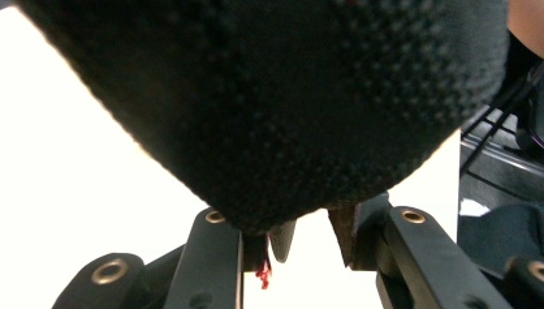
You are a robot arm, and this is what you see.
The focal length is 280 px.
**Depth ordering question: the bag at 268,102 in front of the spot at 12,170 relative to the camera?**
Yes.

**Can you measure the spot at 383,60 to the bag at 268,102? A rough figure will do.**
17 mm.

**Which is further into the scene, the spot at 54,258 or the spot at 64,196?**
The spot at 64,196.

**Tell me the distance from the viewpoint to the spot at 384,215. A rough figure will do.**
77 mm.

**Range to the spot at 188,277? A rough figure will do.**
55 mm.

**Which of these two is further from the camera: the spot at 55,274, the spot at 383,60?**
The spot at 55,274.

